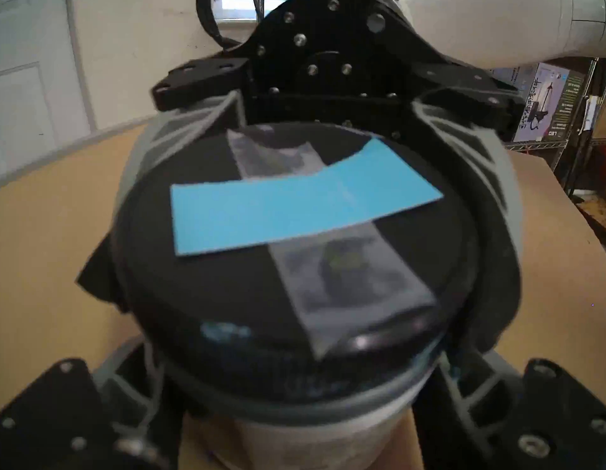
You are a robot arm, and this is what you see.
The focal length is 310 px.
the point at <102, 61> vs the point at <558, 116>, which is further away
=> point at <558, 116>
Please compute the straight-line distance between the point at <554, 329> and the point at <591, 385>. (Unit: cm) Digits only.
=> 3.5
How far away does the point at <348, 23> sit from the point where this was shot (cm)? Digits only.
=> 11.3
How much extra depth does the point at <554, 329> have over the point at <399, 32> (cm)? Digits only.
=> 2.8
Less than 21 centimetres between the lens and the point at <591, 385>?
=> Yes
what's the real distance the point at <102, 61> to the point at <348, 23>
(Unit: cm) Digits only.
=> 102.6
